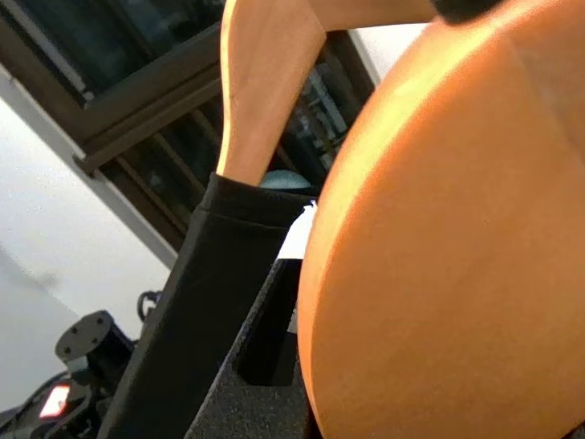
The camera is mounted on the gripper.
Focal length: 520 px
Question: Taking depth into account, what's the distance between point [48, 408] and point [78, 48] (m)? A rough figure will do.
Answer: 1.13 m

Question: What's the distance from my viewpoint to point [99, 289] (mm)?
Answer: 1586 mm

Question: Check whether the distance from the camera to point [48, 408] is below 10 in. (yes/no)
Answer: no

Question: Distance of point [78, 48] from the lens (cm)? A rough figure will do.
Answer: 144 cm

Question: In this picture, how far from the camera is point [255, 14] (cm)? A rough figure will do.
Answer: 24 cm

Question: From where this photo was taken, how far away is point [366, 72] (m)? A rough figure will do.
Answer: 1.43 m

